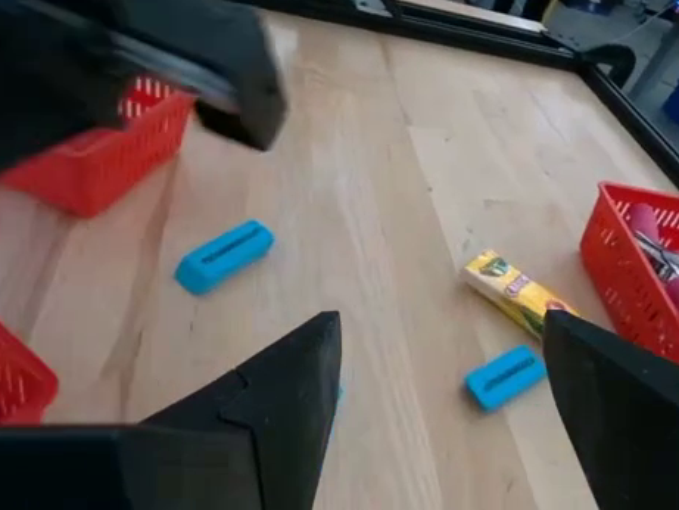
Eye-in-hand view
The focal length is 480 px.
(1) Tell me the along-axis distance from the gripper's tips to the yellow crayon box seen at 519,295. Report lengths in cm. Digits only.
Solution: 17.6
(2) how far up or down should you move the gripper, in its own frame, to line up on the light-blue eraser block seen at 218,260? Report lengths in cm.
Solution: down by 4.5
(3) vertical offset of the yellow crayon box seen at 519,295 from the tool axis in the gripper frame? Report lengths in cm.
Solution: down by 7.8
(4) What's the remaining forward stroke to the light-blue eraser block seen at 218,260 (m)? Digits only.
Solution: 0.153
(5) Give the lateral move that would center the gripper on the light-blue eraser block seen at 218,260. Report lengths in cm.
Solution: left by 11.1
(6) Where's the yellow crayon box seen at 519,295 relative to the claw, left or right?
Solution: right
